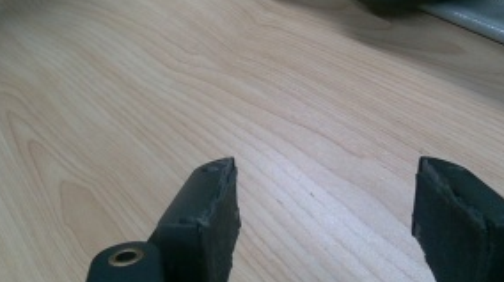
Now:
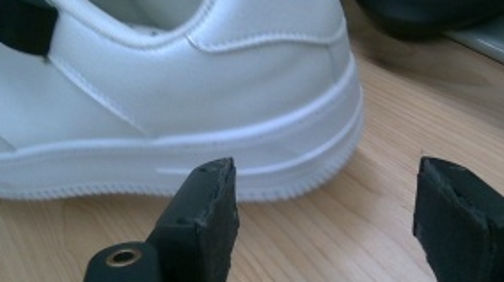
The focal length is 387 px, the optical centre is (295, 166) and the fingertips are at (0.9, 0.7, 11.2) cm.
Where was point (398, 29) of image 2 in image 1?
[376, 4]
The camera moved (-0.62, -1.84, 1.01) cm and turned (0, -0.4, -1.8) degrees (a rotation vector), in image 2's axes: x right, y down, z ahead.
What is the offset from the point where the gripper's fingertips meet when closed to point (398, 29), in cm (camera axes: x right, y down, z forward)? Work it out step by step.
Same point in image 1: (376, 4)
Lens distortion: small
Without the rotation = (376, 4) rotated by (0, 0.4, 1.8) degrees = (384, 6)
Parallax in y = 6 − 29 = -23 px
Pixels from centre = 6 − 166 = -160 px
Depth = (focal length × move down − pixels from centre × move ahead) / parallax = (387 × (-1.84) − (-160) × 1.01) / (-23) = (-712.08 − (-161.6)) / (-23) = -550.48 / (-23) = 23.9 cm
Right of the camera = (x − centre x) × depth / focal length = (398 − 295) × 23.9 / 387 = 6.4 cm
Down from the camera = (y − centre y) × depth / focal length = (29 − 166) × 23.9 / 387 = -8.5 cm
Offset = (right, down, depth) − fingertips = (6.4, -8.5, 23.9) − (0.9, 0.7, 11.2) = (5.5, -9.2, 12.7) cm
Between the fingers? no
